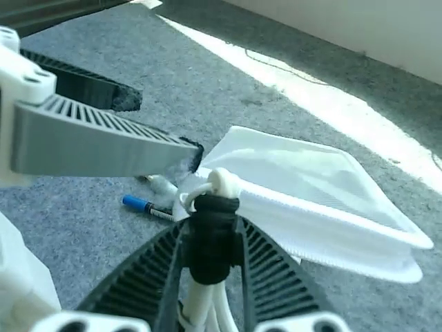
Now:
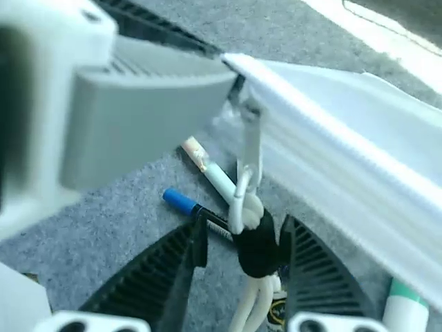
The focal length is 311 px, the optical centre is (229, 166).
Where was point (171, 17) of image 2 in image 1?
[114, 74]
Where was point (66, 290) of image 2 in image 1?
[56, 275]
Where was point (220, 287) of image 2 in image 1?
hidden
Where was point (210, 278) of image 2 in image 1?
hidden
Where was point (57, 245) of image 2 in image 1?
[45, 247]
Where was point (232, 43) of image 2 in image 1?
[165, 89]
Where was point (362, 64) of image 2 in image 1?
[260, 94]
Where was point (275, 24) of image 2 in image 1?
[197, 72]
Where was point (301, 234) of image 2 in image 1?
on the gripper
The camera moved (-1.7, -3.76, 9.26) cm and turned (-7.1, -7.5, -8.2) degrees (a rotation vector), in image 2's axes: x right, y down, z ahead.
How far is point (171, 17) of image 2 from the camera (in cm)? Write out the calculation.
Match in image 1: (114, 74)
Lens distortion: small
With the camera's turn undone = (114, 74) rotated by (7.1, 7.5, 8.2) degrees = (171, 22)
Disparity in y = 22 - 17 = 5 px, too small to triangulate
Depth ≈ 36.7 cm
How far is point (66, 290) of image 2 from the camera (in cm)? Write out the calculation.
Match in image 1: (56, 275)
Lens distortion: small
With the camera's turn undone = (56, 275) rotated by (7.1, 7.5, 8.2) degrees = (100, 208)
Disparity in y = 208 - 290 = -82 px
Pixels from centre = 208 - 166 = 42 px
Depth = (focal length * move down - pixels from centre * move ahead) / disparity = (311 * (-3.76) - 42 * 9.26) / (-82) = (-1169.36 - 388.92) / (-82) = -1558.28 / (-82) = 19.0 cm
